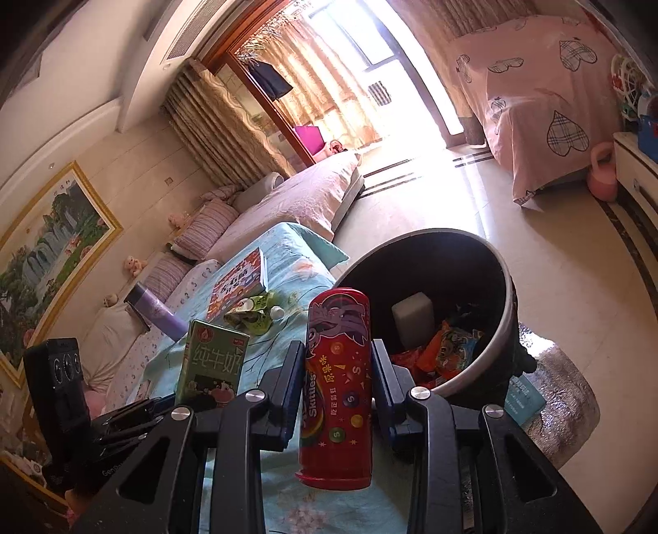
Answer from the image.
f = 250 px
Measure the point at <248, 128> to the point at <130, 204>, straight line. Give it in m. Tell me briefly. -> 1.49 m or so.
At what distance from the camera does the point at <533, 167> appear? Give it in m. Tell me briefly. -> Roughly 0.68 m.
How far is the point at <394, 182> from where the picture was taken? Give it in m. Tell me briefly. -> Roughly 1.83 m.
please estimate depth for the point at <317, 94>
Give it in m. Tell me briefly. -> About 2.88 m.
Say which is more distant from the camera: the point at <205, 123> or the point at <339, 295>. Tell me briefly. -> Looks like the point at <205, 123>.
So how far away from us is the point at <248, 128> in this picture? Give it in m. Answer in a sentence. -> It's 2.07 m away.
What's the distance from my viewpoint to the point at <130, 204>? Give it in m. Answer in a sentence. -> The camera is 1.94 m from the point at <130, 204>.
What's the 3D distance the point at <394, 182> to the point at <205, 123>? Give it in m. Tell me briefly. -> Around 2.11 m, point to point.
